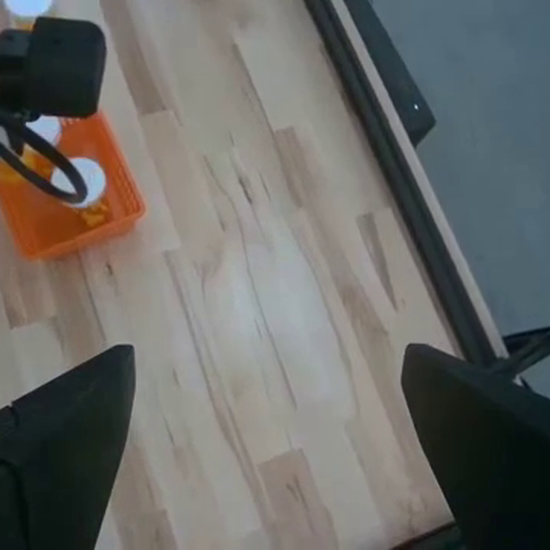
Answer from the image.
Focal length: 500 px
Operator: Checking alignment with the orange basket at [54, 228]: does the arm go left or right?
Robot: left
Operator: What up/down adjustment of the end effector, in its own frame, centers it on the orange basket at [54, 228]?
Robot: down by 0.067 m
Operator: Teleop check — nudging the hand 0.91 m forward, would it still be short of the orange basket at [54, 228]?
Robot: no
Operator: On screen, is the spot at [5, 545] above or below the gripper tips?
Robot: below
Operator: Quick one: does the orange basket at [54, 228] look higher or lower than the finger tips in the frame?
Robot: higher
